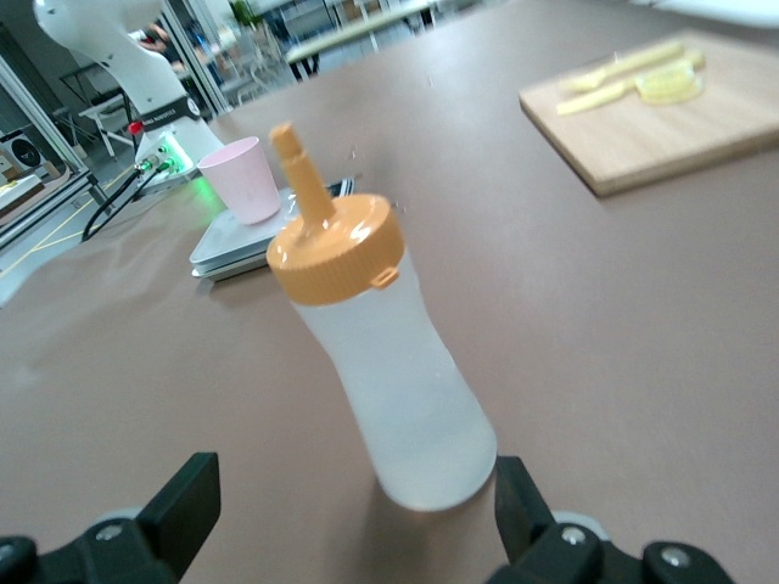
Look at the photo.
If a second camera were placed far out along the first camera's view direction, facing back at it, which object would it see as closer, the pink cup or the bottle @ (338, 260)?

the pink cup

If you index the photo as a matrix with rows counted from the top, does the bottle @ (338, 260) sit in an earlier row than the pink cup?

no

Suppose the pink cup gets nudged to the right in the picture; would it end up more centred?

yes

